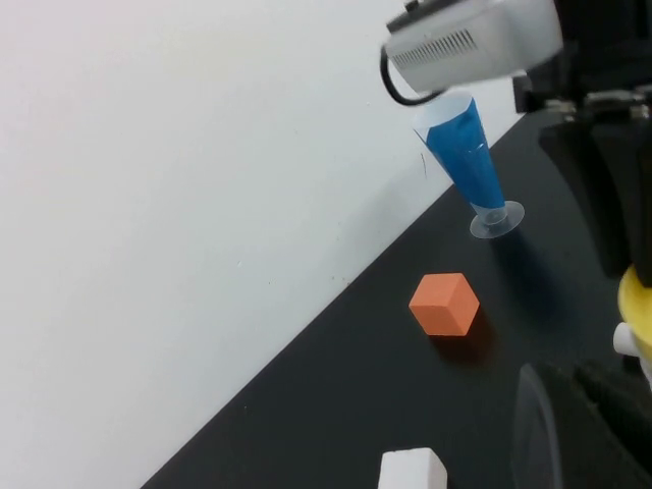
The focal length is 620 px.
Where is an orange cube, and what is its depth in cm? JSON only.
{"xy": [445, 304], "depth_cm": 49.9}
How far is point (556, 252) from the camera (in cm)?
53.6
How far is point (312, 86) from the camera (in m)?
0.610
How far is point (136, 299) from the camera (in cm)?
55.0
